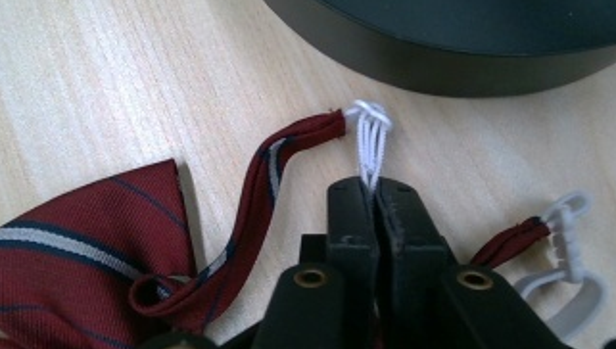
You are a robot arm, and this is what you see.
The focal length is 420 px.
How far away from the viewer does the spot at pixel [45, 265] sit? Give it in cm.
10.3
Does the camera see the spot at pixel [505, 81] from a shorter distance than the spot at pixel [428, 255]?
no
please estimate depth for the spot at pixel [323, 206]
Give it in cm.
11.3
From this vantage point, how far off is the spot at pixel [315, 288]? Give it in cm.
6.6
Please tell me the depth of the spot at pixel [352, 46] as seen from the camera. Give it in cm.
10.2
